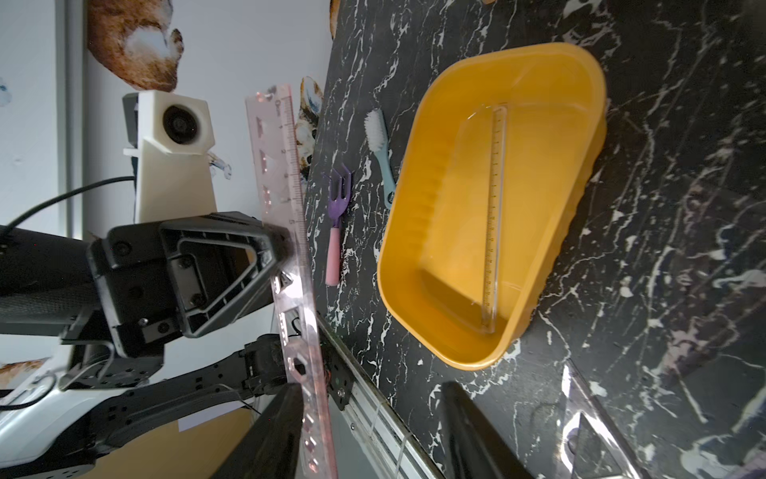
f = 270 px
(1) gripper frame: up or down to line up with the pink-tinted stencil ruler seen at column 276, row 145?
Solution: In the gripper frame, the vertical direction toward the pink-tinted stencil ruler seen at column 276, row 145 is up.
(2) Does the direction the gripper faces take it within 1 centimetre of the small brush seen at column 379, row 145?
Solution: No
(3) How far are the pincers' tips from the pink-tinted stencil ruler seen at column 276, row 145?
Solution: The straight-line distance between the gripper tips and the pink-tinted stencil ruler seen at column 276, row 145 is 11.7 centimetres.
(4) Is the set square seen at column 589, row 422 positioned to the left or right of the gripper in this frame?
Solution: Measured against the claw, the set square seen at column 589, row 422 lies right.
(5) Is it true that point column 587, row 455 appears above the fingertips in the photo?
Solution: No.
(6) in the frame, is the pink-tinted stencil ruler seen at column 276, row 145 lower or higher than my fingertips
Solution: The pink-tinted stencil ruler seen at column 276, row 145 is higher in the frame.
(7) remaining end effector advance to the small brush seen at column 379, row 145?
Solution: The remaining forward travel before the fingers are even with the small brush seen at column 379, row 145 is 38.0 centimetres.
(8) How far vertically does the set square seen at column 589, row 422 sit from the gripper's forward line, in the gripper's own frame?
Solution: In tool coordinates, the vertical delta from the gripper's pointing axis to the set square seen at column 589, row 422 is 12.4 centimetres down.
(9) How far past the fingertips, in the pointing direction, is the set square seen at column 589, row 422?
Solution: Counting only the direction the gripper points, the set square seen at column 589, row 422 is ahead of the jaw tips by 6.8 centimetres.
